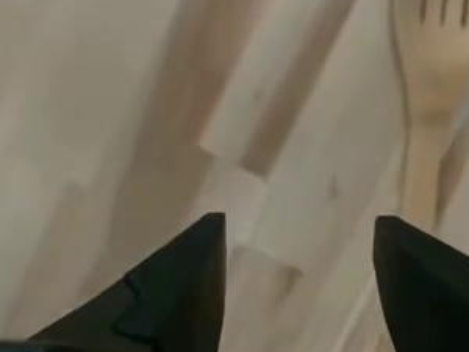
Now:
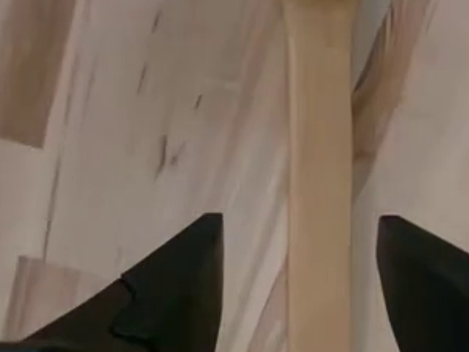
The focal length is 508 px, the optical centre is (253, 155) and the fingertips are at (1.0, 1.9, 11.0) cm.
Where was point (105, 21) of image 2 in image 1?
[317, 116]
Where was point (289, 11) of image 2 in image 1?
[414, 124]
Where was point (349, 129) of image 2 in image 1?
[436, 187]
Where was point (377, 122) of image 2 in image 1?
[447, 191]
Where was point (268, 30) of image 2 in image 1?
[398, 137]
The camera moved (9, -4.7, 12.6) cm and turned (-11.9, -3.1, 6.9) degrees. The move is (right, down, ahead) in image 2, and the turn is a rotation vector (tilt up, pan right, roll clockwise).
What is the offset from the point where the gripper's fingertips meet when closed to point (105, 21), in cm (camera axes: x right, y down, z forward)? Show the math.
In image 1: (317, 116)
Lens distortion: small
Corrected for the turn = (317, 116) rotated by (11.9, 3.1, -6.9) degrees = (336, -4)
Parallax in x = 336 - 105 = 231 px
Pixels from centre = 336 - 253 = 83 px
Depth = (focal length * move right - pixels from centre * move ahead) / parallax = (508 * 9 - 83 * 12.6) / 231 = (4572 - 1045.8) / 231 = 3526.2 / 231 = 15.3 cm
Right of the camera = (x - centre x) * depth / focal length = (105 - 253) * 15.3 / 508 = -4.5 cm
Down from the camera = (y - centre y) * depth / focal length = (21 - 155) * 15.3 / 508 = -4.0 cm
Offset = (right, down, depth) - fingertips = (-4.5, -4.0, 15.3) - (1.0, 1.9, 11.0) = (-5.5, -5.9, 4.3) cm
Would the fingertips close on that exact spot? no
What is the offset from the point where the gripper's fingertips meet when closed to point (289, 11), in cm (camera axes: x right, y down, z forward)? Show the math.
In image 1: (414, 124)
Lens distortion: small
Corrected for the turn = (414, 124) rotated by (11.9, 3.1, -6.9) degrees = (440, -9)
Parallax in x = 440 - 289 = 151 px
Pixels from centre = 440 - 253 = 187 px
Depth = (focal length * move right - pixels from centre * move ahead) / parallax = (508 * 9 - 187 * 12.6) / 151 = (4572 - 2356.2) / 151 = 2215.8 / 151 = 14.7 cm
Right of the camera = (x - centre x) * depth / focal length = (289 - 253) * 14.7 / 508 = 1.0 cm
Down from the camera = (y - centre y) * depth / focal length = (11 - 155) * 14.7 / 508 = -4.2 cm
Offset = (right, down, depth) - fingertips = (1.0, -4.2, 14.7) - (1.0, 1.9, 11.0) = (0.0, -6.1, 3.7) cm
Would the fingertips close on that exact spot? no
